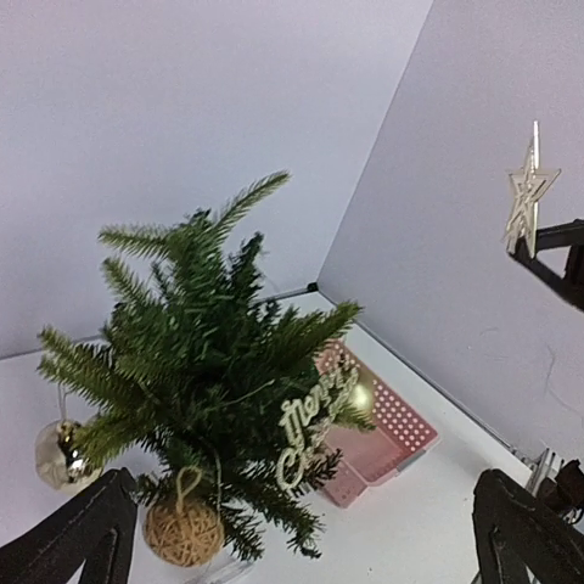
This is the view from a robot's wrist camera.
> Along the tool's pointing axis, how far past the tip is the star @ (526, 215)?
19 cm forward.
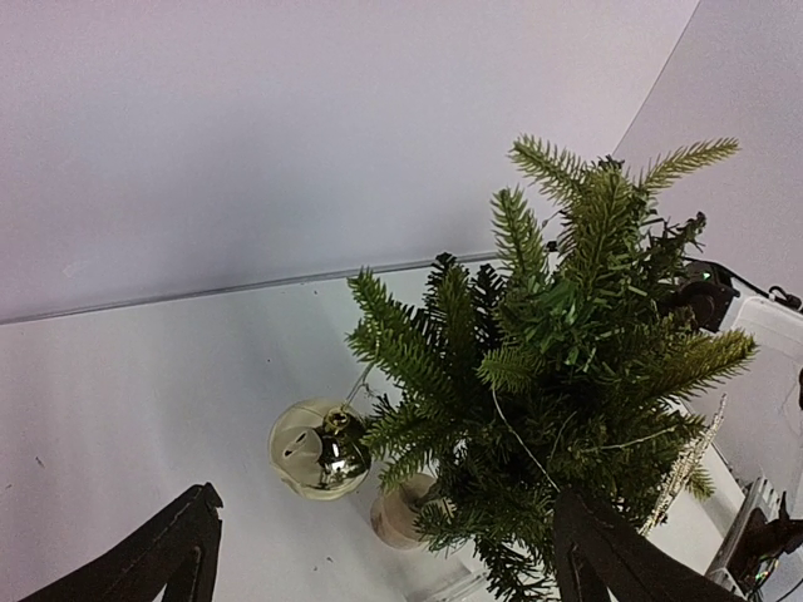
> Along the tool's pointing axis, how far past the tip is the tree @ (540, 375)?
9 cm forward.
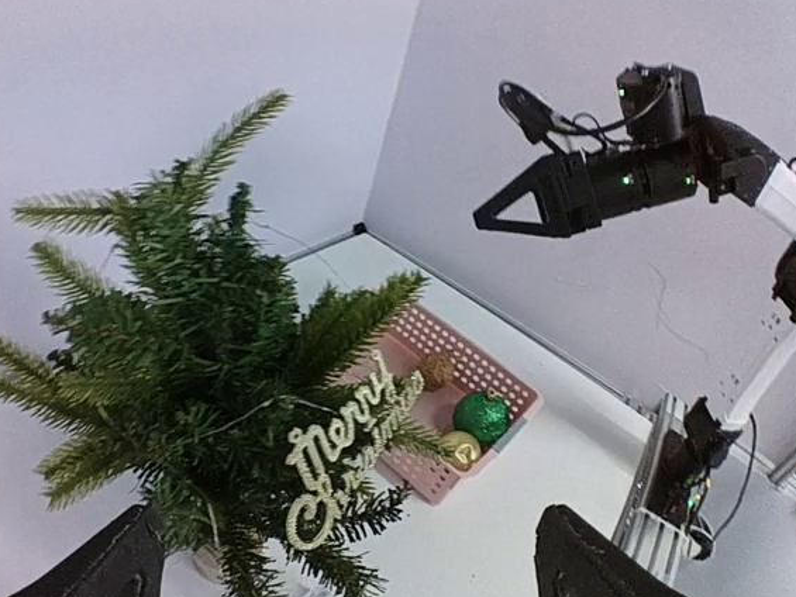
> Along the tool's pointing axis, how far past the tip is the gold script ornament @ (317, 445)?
10 cm forward.
